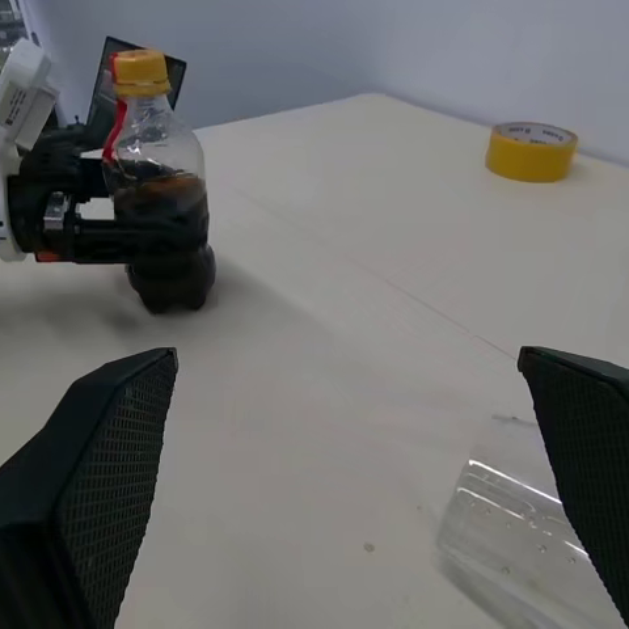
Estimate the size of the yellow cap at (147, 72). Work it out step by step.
Physical size ≈ 3.0 cm
Endpoints: (113, 72), (167, 72)
Apparent size = 167 − 113 = 54 px
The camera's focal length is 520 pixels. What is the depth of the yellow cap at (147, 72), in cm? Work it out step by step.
Distance = focal length × physical size / apparent size = 520 × 3.0 / 54 = 28.9 cm
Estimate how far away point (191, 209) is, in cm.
32.3
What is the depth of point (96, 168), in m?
0.318
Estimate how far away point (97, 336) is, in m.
0.349
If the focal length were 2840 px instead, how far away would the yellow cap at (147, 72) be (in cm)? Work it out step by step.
Distance = focal length × physical size / apparent size = 2840 × 3.0 / 54 = 157.8 cm
